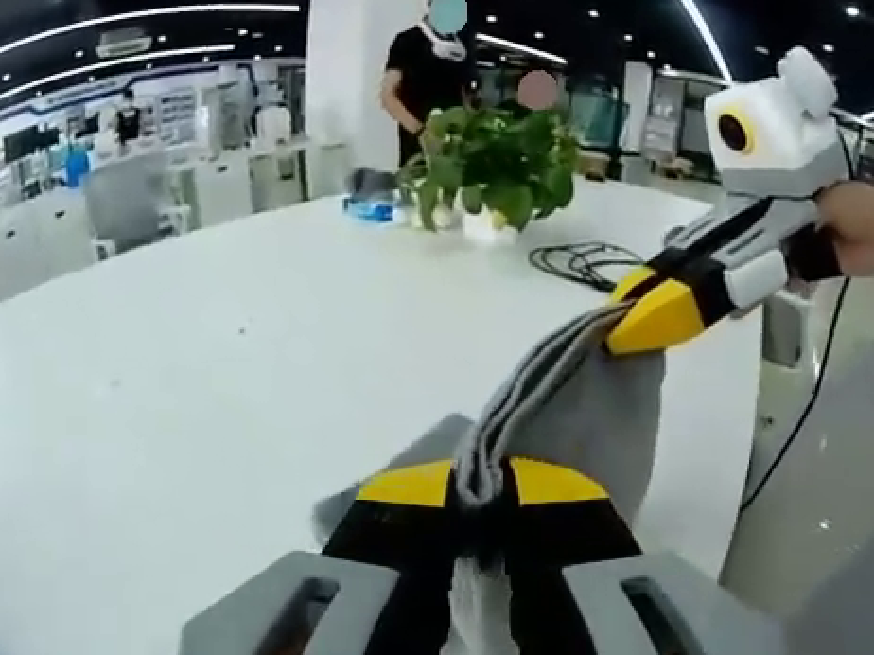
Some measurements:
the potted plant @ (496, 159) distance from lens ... 71.3 cm
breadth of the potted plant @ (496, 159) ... 23.8 cm
